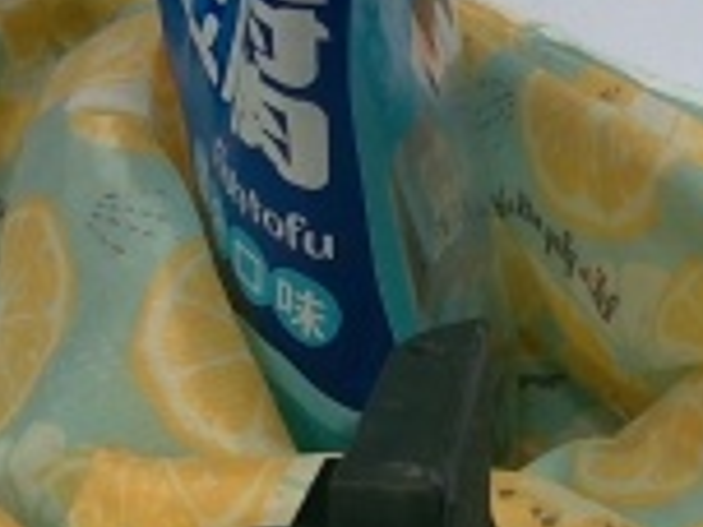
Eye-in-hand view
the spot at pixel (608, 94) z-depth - 17.9 centimetres
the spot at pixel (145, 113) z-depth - 22.0 centimetres
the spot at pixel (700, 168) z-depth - 15.6 centimetres
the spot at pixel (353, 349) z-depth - 17.3 centimetres
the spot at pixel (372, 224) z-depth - 15.7 centimetres
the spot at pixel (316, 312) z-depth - 17.5 centimetres
